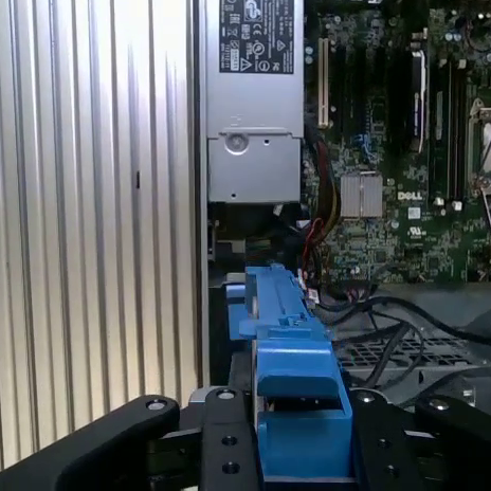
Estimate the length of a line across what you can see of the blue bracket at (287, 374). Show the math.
Actual size: about 2.2 cm
Edge pixels: (255, 382), (337, 363)
Size in the image = sqrt((337 - 255)^2 + (382 - 363)^2) = 84 px
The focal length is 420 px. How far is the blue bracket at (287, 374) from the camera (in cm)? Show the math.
Depth = focal length * actual size / size in the image = 420 * 2.2 / 84 = 11.0 cm
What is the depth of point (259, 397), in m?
0.109
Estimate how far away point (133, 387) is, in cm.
47.8
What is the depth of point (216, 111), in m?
0.287
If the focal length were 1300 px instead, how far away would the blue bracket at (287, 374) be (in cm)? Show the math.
Depth = focal length * actual size / size in the image = 1300 * 2.2 / 84 = 34.0 cm
